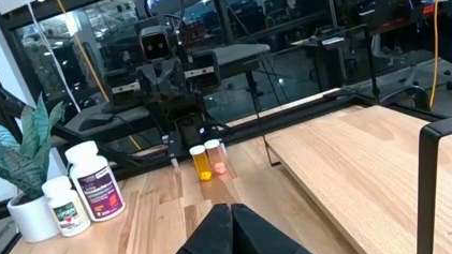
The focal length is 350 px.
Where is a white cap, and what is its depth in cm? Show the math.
Position in the image: (85, 150)
Edge pixels: (67, 158), (96, 145)
Size in pixels = sqrt((96 - 67)**2 + (158 - 145)**2) = 32 px
True size ~ 5.1 cm
Distance from the camera = focal length * true size / size in pixels = 350 * 5.1 / 32 = 55.8 cm
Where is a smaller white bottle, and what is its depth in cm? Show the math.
Position in the image: (63, 202)
Edge pixels: (52, 178), (79, 233)
Size in pixels = sqrt((79 - 52)**2 + (233 - 178)**2) = 61 px
True size ~ 10.1 cm
Distance from the camera = focal length * true size / size in pixels = 350 * 10.1 / 61 = 58.0 cm
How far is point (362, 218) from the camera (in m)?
0.33
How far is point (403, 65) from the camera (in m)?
3.35
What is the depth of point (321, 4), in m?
3.47
